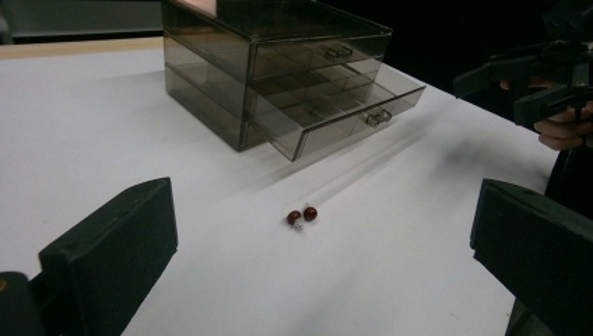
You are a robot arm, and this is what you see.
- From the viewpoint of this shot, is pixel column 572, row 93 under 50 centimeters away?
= Yes
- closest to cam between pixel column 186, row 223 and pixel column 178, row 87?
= pixel column 186, row 223
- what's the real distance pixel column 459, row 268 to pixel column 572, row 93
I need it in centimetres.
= 16.9
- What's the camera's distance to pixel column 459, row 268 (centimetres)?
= 24.3
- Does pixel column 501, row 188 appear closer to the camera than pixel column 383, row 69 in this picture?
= Yes
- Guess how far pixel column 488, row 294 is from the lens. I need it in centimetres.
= 23.0
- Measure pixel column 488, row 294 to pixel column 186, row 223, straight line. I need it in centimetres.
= 23.3
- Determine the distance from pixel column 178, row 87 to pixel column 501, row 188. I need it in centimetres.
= 31.7
